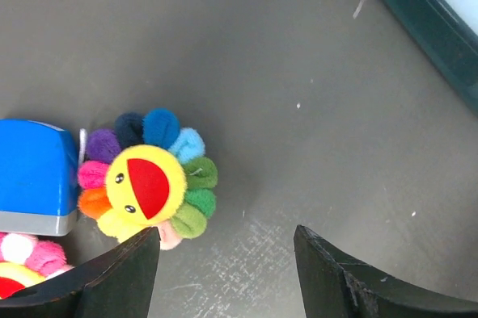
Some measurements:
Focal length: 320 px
If the blue block seen at (23, 191) is tapped gently on its right side as the camera sees it, so it shifts a bit, are the rainbow flower plush seen at (148, 175) and the blue block seen at (23, 191) further apart or closer together afterwards? Answer: further apart
If a person described the blue block seen at (23, 191) as being to the left of the rainbow flower plush seen at (148, 175) here, did they get it right? Answer: yes
From the camera's perspective, if the gripper moves sideways to knock the flower toy seen at (2, 264) aside, is the gripper side farthest from the flower toy seen at (2, 264) its left or right? Answer: right
From which side should air be blown at the flower toy seen at (2, 264) to move it toward the photo's middle, left or right? Answer: left
